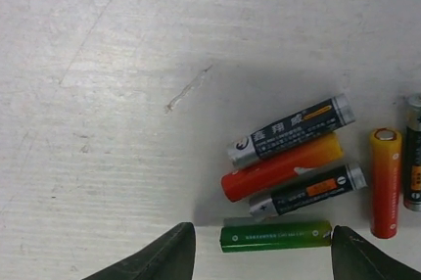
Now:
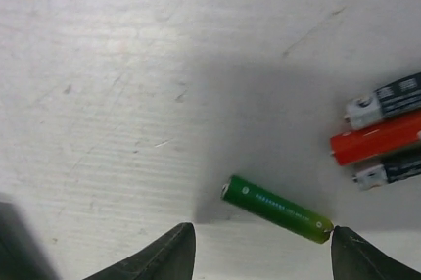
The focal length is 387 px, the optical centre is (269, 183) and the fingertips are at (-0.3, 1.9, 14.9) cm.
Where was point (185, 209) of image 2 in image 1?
[108, 246]
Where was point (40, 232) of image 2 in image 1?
out of view
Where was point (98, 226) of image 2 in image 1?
[31, 266]
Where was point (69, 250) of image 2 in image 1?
out of view
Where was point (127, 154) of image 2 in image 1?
[46, 199]
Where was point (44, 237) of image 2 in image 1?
out of view
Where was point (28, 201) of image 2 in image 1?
out of view
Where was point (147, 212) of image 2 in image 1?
[74, 251]
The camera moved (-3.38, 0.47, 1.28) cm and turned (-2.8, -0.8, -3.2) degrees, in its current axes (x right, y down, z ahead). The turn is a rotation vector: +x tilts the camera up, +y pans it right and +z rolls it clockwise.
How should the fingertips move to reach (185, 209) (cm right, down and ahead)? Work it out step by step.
Match in image 1: (108, 246)
Lens distortion: small
Without the rotation = (108, 246) rotated by (2.8, 0.8, 3.2) degrees = (113, 218)
Parallax in x = 113 - 185 = -72 px
Pixels from centre = 113 - 269 = -156 px
Depth = (focal length * move right - pixels from centre * move ahead) / parallax = (387 * (-3.38) - (-156) * 1.28) / (-72) = (-1308.06 - (-199.68)) / (-72) = -1108.38 / (-72) = 15.4 cm
Right of the camera = (x - centre x) * depth / focal length = (185 - 269) * 15.4 / 387 = -3.3 cm
Down from the camera = (y - centre y) * depth / focal length = (209 - 183) * 15.4 / 387 = 1.0 cm
From the fingertips = (right, down, depth) - fingertips = (-3.3, 1.0, 15.4) - (-0.3, 1.9, 14.9) = (-3.0, -0.9, 0.5) cm
If I closed now, would that point be between the fingertips? maybe
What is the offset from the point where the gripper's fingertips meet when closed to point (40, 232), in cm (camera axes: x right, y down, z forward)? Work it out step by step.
Match in image 1: out of view, so can't triangulate
Estimated depth ~ 16.5 cm
Right of the camera = (x - centre x) * depth / focal length = (40 - 269) * 16.5 / 387 = -9.8 cm
Down from the camera = (y - centre y) * depth / focal length = (232 - 183) * 16.5 / 387 = 2.1 cm
From the fingertips = (right, down, depth) - fingertips = (-9.8, 2.1, 16.5) - (-0.3, 1.9, 14.9) = (-9.5, 0.2, 1.6) cm
If I closed now, would that point be between the fingertips? no
